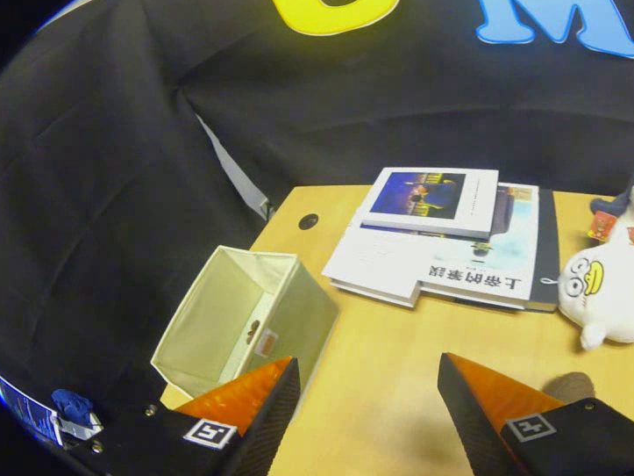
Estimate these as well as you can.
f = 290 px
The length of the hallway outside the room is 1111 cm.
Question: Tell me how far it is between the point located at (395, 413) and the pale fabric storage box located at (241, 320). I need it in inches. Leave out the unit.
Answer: 14.4

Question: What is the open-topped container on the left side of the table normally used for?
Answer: It is normally used for storing and organizing small items.

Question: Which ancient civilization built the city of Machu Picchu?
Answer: Machu Picchu was built by the Inca civilization.

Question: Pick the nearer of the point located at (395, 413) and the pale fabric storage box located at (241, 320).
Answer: point located at (395, 413)

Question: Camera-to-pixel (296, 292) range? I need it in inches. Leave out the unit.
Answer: 15.6

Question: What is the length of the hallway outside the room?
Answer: 1111 cm

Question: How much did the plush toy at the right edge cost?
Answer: The photo can't tell.

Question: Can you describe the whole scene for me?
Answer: A light wood tabletop stands in front of a black cloth backdrop, with bright yellow and blue shapes at the top of the view. On it are an open pale bin, some books and a white toy with a yellow beak. Two gripper fingers with orange parts and black-and-white markers reach in from the bottom.

